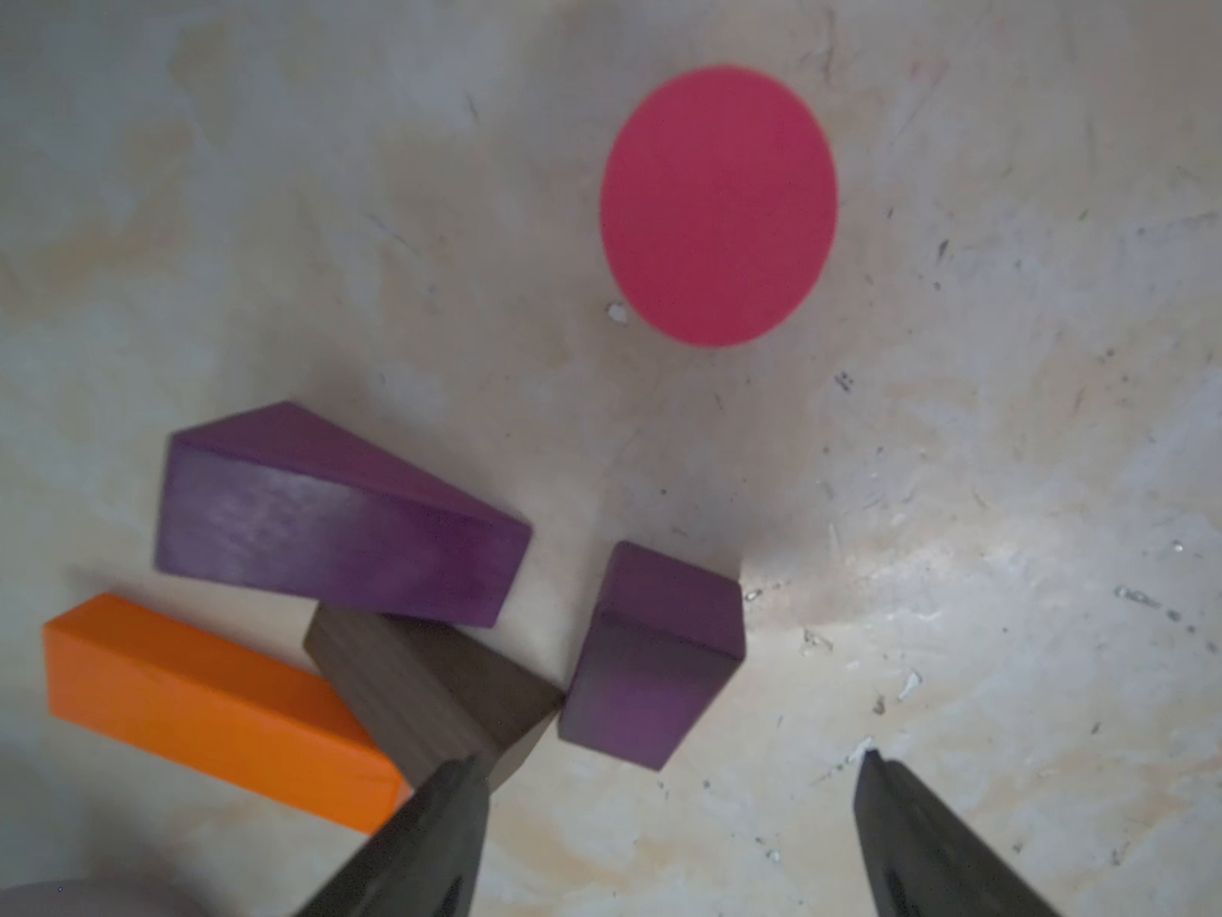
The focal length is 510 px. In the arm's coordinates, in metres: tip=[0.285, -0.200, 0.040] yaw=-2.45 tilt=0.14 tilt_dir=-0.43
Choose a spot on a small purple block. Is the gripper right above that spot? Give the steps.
Small purple block: pixel (654, 654)
Where the gripper would land: (660, 721)
Error right in the image ≈ -0.001 m
Error up in the image ≈ 0.019 m
Image right, in the arm's axes = (cos(yaw), sin(yaw)) = (cos(-2.45), sin(-2.45)) = (-0.770, -0.638)
Image up, in the arm's axes = (-sin(yaw), cos(yaw)) = (0.638, -0.770)
Move = error right × image right + error up × image up = -0.001 × (-0.770, -0.638) + 0.019 × (0.638, -0.770) = (0.013, -0.014) m
Target = tip + move = (0.285, -0.200) + (0.013, -0.014) = (0.298, -0.214) m
Length of the move = √(0.013² + (-0.014)²) = 0.019 m
Lined up (within 0.02 m)? 0.019 < 0.02, so yes
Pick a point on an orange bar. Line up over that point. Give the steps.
Orange bar: pixel (215, 714)
Where the gripper would land: (660, 721)
Error right in the image ≈ -0.110 m
Error up in the image ≈ -0.010 m
Image right, in the arm's axes = (cos(yaw), sin(yaw)) = (cos(-2.45), sin(-2.45)) = (-0.770, -0.638)
Image up, in the arm's axes = (-sin(yaw), cos(yaw)) = (0.638, -0.770)
Move = error right × image right + error up × image up = -0.110 × (-0.770, -0.638) + (-0.010) × (0.638, -0.770) = (0.078, 0.078) m
Target = tip + move = (0.285, -0.200) + (0.078, 0.078) = (0.363, -0.122) m
Length of the move = √(0.078² + 0.078²) = 0.110 m
Lined up to begin with (within 0.02 m)? 0.110 ≥ 0.02, so no
